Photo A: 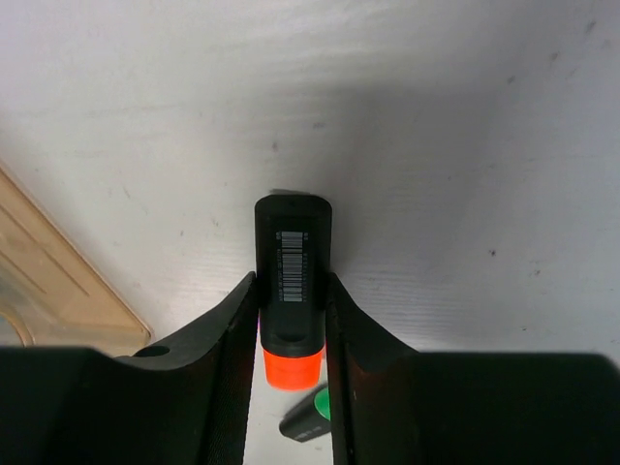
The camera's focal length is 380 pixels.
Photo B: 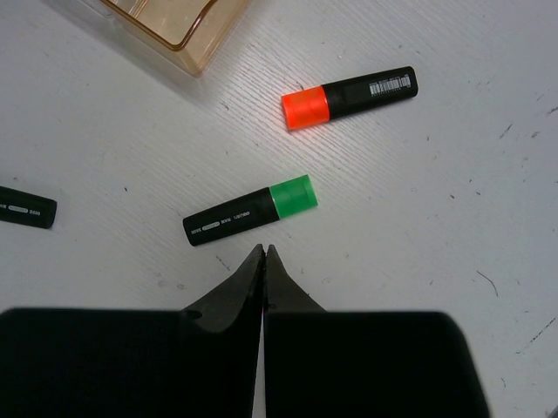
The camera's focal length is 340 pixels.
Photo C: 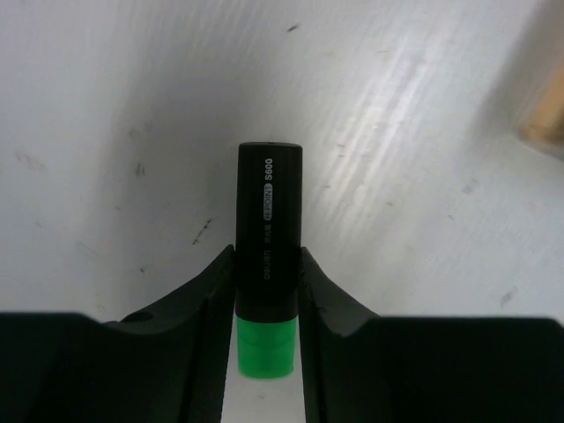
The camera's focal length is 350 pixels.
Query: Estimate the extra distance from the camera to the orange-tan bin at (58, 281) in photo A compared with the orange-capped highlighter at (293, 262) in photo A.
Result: 7.7 centimetres
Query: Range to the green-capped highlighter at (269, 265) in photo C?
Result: 13.6 centimetres
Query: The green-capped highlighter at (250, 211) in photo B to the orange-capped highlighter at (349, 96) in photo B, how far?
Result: 11.4 centimetres
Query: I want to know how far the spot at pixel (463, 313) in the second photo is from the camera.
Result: 28.5 centimetres
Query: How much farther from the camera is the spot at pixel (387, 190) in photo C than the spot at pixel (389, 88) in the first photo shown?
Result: 6.5 centimetres
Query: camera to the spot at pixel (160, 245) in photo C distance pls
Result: 16.8 centimetres
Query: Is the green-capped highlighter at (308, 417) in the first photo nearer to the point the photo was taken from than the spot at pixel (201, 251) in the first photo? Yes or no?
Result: no
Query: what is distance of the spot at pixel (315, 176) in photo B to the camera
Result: 27.4 centimetres
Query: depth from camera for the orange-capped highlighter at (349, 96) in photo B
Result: 25.5 centimetres
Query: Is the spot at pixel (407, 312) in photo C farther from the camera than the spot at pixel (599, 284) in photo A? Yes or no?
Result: yes
